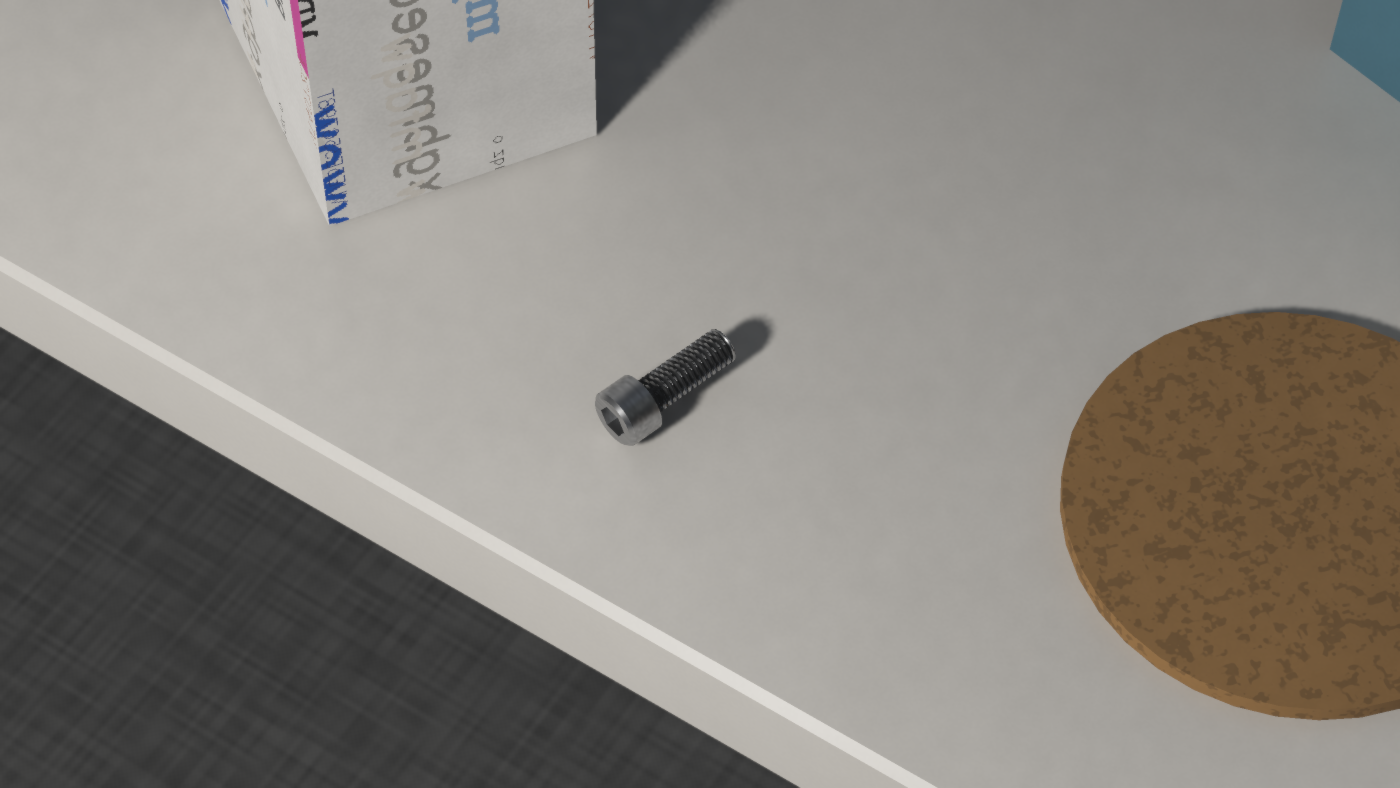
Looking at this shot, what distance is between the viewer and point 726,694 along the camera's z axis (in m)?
0.595

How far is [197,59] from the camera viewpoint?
676mm

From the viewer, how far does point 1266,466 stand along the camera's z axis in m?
0.614

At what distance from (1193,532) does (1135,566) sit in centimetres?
1.4

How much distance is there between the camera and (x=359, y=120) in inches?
24.69

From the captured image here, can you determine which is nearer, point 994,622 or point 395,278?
point 994,622

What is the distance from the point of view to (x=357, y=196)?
2.118 feet

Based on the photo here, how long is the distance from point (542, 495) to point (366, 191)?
79mm

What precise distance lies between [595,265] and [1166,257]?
0.118 m

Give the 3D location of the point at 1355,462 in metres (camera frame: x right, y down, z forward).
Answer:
(0.128, 0.013, 0.615)

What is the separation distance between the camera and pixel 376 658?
1607 millimetres

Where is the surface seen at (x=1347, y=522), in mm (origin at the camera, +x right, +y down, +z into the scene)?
(125, 25, 607)

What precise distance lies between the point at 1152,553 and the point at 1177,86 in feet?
0.398

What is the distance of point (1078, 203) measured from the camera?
656mm

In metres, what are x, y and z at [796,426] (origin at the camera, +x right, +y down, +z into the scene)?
(0.019, 0.006, 0.623)

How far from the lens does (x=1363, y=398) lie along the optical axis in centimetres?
62.4

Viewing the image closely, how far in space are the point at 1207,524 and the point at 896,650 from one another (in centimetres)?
6.6

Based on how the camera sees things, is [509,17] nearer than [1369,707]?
No

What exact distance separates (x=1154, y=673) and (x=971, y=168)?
0.409 ft

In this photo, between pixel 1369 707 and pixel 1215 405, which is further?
pixel 1215 405

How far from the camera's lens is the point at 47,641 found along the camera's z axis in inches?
63.39
